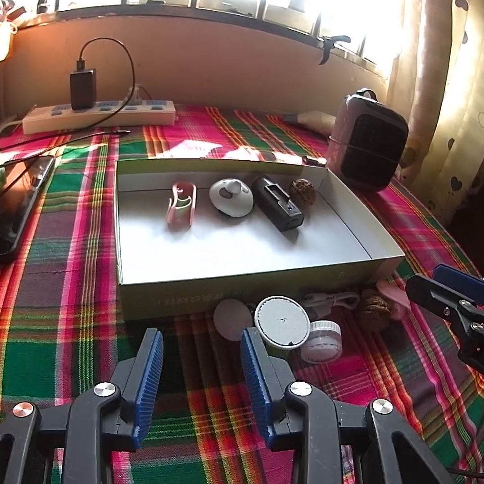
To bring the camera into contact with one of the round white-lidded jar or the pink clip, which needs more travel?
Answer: the pink clip
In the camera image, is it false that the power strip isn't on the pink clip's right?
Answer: no
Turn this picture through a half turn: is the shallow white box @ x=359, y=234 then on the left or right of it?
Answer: left
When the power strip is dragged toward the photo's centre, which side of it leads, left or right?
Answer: right
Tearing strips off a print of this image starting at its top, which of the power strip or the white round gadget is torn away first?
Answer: the power strip
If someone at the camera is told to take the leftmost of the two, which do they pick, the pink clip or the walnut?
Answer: the pink clip
